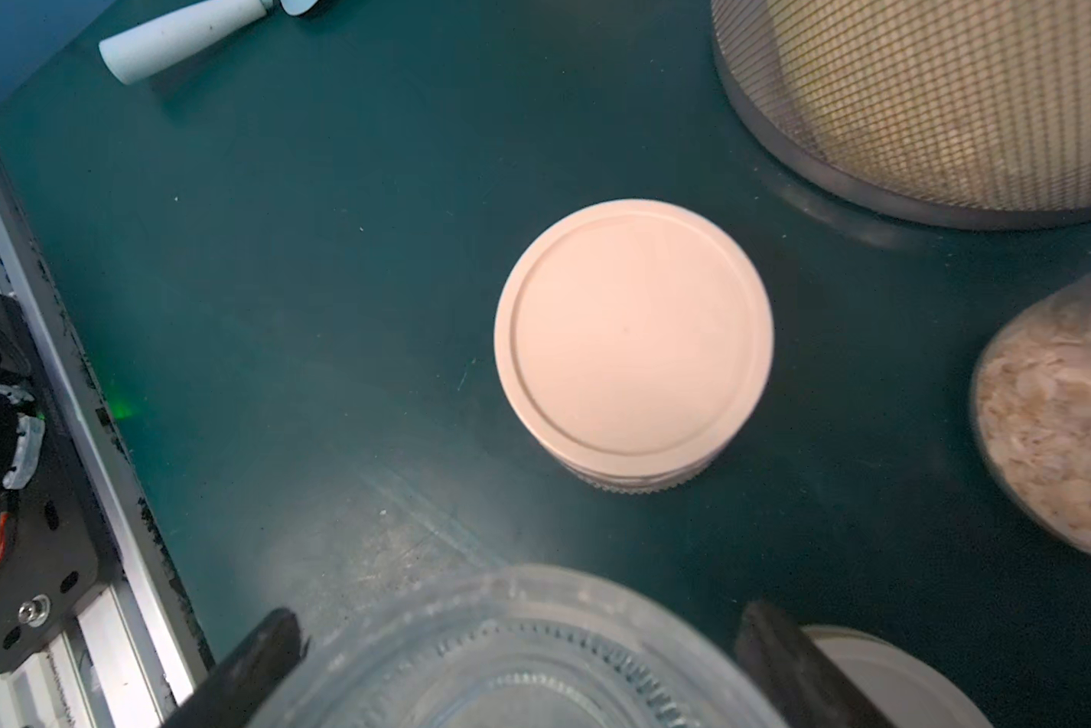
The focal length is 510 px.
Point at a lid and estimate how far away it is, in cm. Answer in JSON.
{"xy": [634, 326], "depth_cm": 15.4}
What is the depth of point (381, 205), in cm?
28.0
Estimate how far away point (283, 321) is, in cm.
27.2
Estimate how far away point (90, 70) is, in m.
0.38
